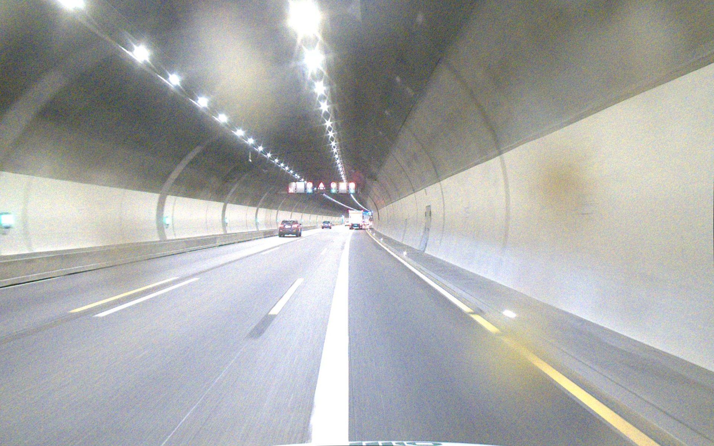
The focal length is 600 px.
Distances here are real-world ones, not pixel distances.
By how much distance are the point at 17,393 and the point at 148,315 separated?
435 cm

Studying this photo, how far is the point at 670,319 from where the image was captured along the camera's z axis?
22.8ft

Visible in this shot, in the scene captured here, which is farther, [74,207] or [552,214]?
[74,207]

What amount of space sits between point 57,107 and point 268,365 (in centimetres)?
1985

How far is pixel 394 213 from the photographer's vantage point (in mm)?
54252

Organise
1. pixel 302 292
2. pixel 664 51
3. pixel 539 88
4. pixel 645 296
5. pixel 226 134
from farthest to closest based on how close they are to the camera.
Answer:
pixel 226 134 > pixel 302 292 > pixel 539 88 > pixel 645 296 > pixel 664 51

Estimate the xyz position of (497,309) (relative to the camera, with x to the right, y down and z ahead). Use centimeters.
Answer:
(228, 145, 1014)

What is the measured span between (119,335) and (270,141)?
145 feet

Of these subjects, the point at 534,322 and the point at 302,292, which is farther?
the point at 302,292

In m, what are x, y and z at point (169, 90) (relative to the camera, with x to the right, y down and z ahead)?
(-8.88, -5.65, 27.60)

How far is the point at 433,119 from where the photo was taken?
1998 cm

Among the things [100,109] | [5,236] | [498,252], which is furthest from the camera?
[100,109]

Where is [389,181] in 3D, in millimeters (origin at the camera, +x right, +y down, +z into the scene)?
(2080, -2774, 46207)

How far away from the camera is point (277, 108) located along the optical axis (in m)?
37.6

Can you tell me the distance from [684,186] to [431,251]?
19.7 meters

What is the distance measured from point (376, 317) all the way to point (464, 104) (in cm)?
788

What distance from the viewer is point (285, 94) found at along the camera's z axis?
109ft

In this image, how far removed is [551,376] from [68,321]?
7.12m

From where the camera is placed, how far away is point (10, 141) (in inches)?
842

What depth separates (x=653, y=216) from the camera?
7728mm

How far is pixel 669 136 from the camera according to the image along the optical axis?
7242mm

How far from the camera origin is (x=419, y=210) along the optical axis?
1332 inches

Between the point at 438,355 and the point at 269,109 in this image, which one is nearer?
the point at 438,355
